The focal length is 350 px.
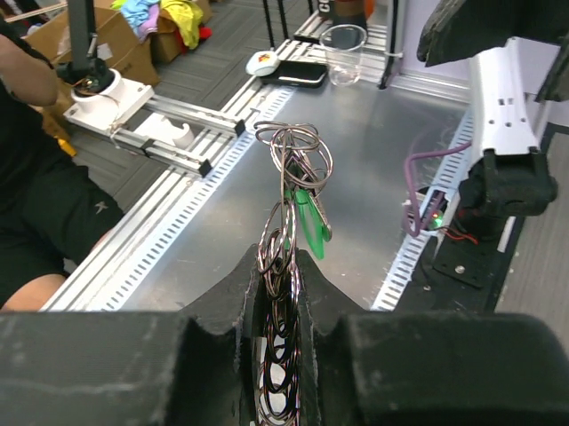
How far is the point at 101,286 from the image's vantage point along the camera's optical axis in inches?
22.39

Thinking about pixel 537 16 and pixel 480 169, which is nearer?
pixel 537 16

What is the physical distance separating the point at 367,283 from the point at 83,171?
2.326 feet

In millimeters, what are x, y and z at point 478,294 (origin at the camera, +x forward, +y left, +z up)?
(458, -256, -108)

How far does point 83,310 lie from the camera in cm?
55.1

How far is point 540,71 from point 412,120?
0.22 m

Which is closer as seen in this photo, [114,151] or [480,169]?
[480,169]

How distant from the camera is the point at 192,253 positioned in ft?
1.88

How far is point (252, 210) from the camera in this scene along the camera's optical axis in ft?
1.97

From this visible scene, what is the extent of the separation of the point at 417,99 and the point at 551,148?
241 mm

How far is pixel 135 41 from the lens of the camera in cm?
207.8

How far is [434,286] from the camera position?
18.60 inches

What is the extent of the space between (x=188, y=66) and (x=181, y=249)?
7.004ft

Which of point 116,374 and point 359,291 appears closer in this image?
point 116,374

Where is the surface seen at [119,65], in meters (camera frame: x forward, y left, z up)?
(2.028, 0.977, 0.869)

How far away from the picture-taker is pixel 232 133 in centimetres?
70.1

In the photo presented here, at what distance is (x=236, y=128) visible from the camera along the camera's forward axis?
692 mm
